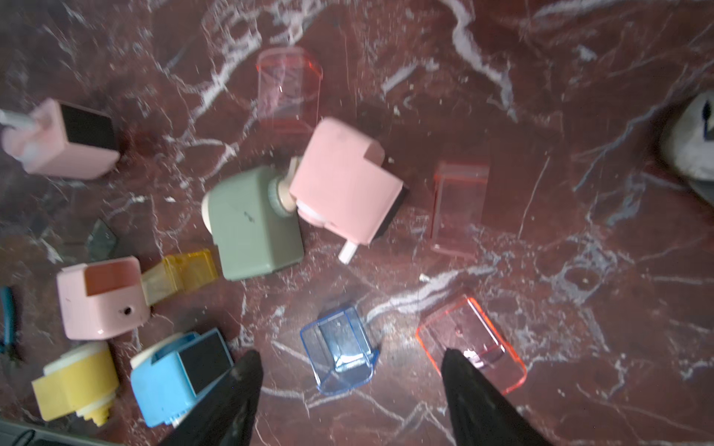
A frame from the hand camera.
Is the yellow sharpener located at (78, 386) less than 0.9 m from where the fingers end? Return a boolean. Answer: true
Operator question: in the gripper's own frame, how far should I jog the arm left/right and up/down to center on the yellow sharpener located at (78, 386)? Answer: left by 0.328 m / down by 0.213 m
